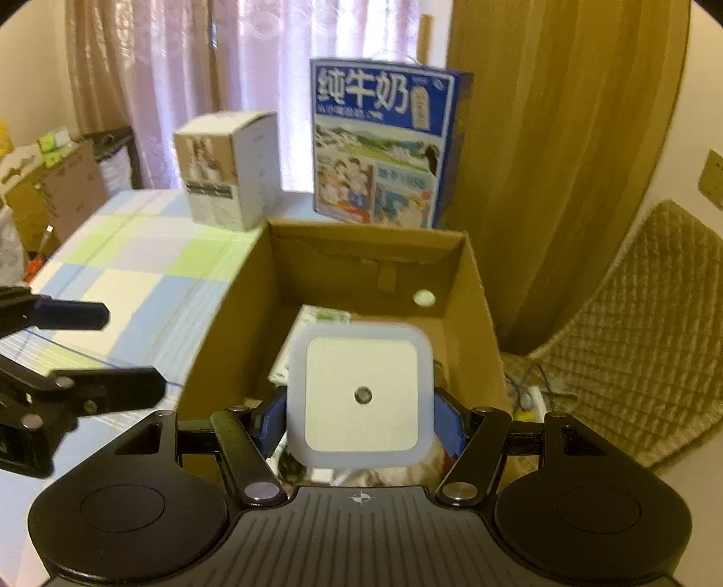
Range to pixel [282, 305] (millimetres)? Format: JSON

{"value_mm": 420}

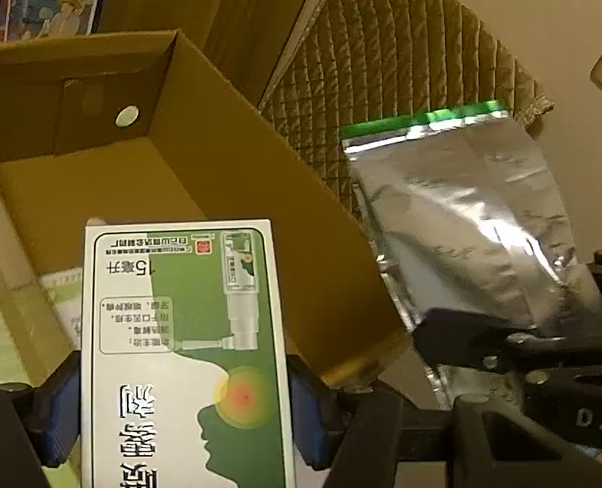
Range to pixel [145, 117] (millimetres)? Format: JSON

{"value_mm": 513}

